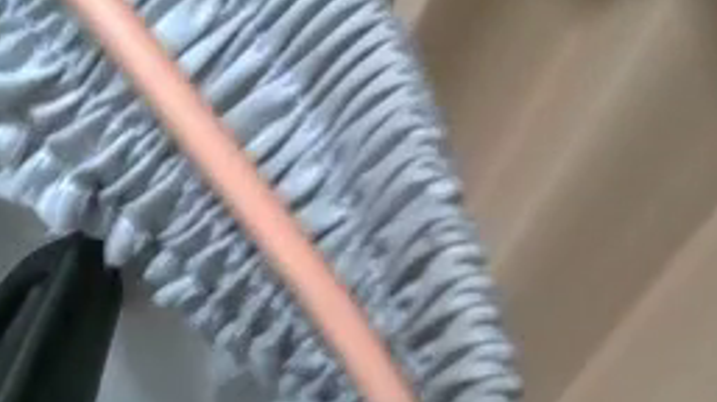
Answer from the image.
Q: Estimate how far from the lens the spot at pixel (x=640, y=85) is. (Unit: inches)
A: That's 23.9 in.
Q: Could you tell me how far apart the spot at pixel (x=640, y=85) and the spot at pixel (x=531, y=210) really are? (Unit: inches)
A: roughly 5.0 in
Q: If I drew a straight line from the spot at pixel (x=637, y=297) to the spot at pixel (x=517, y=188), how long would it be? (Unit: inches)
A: Around 4.9 in, point to point.
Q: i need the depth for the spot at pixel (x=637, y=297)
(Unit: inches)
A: Somewhere near 25.4 in.
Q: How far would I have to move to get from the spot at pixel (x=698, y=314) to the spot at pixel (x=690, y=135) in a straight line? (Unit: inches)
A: Around 5.0 in, point to point.
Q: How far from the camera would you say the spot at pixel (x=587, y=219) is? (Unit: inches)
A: That's 25.8 in.
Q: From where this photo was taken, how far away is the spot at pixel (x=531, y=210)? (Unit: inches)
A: The spot at pixel (x=531, y=210) sits about 27.0 in away.
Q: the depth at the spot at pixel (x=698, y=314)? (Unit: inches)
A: 24.5 in or so.
